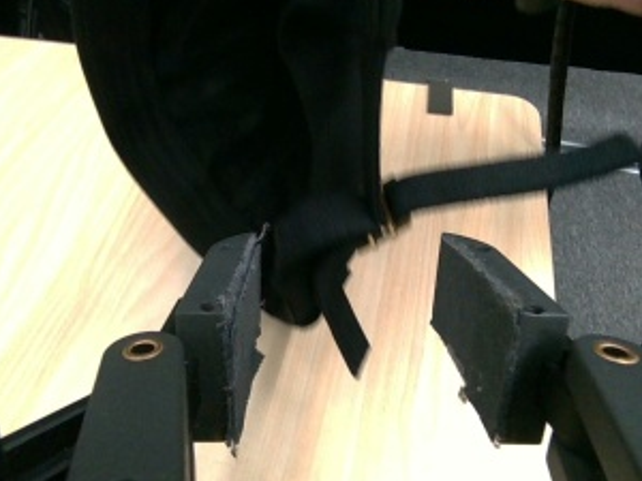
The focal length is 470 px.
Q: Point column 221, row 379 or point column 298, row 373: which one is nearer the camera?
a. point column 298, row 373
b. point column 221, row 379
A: b. point column 221, row 379
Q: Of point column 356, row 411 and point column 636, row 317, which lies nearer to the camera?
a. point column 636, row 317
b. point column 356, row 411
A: b. point column 356, row 411
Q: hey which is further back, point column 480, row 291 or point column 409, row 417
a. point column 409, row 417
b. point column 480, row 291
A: a. point column 409, row 417
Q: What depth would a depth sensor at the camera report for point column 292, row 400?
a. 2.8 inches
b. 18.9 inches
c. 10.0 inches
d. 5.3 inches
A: c. 10.0 inches
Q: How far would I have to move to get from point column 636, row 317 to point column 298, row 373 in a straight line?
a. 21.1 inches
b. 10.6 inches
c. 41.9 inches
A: c. 41.9 inches
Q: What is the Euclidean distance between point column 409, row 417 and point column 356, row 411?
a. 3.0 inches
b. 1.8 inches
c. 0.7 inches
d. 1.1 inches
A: d. 1.1 inches
